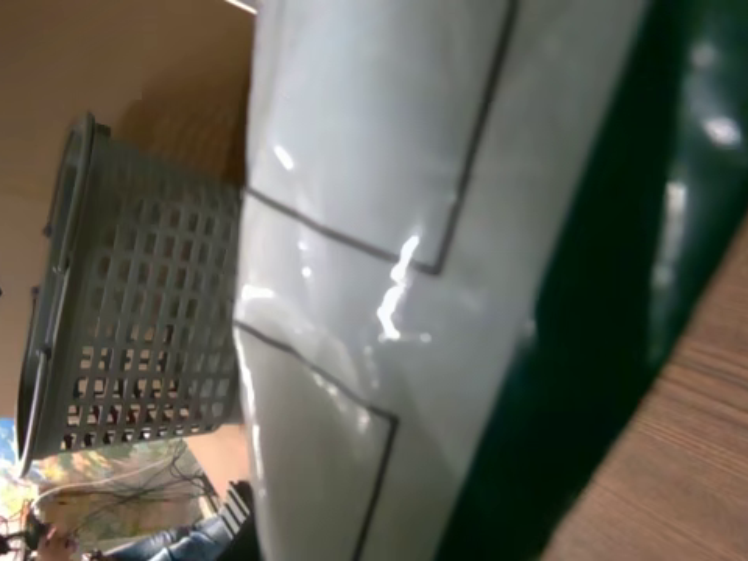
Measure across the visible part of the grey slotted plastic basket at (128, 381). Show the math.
Real size ~ 36.0 cm
Opposite edges: (126, 441), (129, 146)
Apparent size = sqrt((129 - 126)**2 + (441 - 146)**2) = 295 px
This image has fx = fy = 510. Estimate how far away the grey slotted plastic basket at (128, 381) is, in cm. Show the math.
Depth = focal length * real size / apparent size = 510 * 36.0 / 295 = 62.2 cm
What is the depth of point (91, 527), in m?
2.02
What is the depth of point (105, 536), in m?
2.01
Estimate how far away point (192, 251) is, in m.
0.64
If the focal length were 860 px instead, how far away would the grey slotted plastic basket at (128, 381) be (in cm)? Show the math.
Depth = focal length * real size / apparent size = 860 * 36.0 / 295 = 104.9 cm
